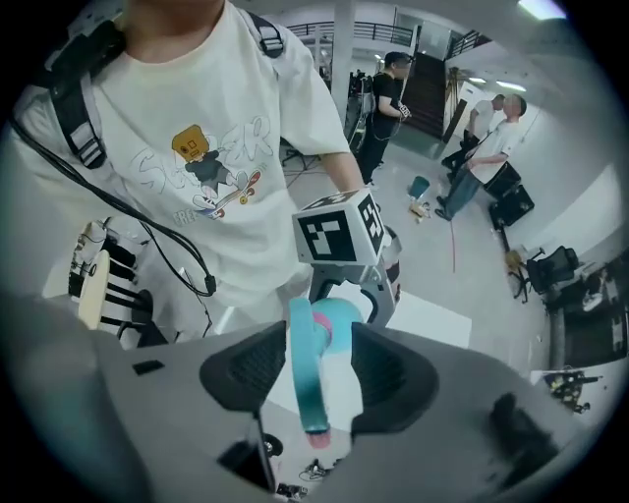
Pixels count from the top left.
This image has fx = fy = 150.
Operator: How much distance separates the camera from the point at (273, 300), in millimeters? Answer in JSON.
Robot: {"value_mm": 564}
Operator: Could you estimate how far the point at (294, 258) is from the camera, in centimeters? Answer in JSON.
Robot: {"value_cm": 43.0}
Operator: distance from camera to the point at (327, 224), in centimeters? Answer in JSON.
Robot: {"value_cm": 12.7}
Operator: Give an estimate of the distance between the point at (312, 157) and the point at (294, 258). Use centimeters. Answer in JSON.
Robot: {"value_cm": 254.9}
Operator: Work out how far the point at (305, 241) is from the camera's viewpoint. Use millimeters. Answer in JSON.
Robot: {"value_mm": 150}
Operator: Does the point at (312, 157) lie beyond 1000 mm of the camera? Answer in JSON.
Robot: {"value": true}
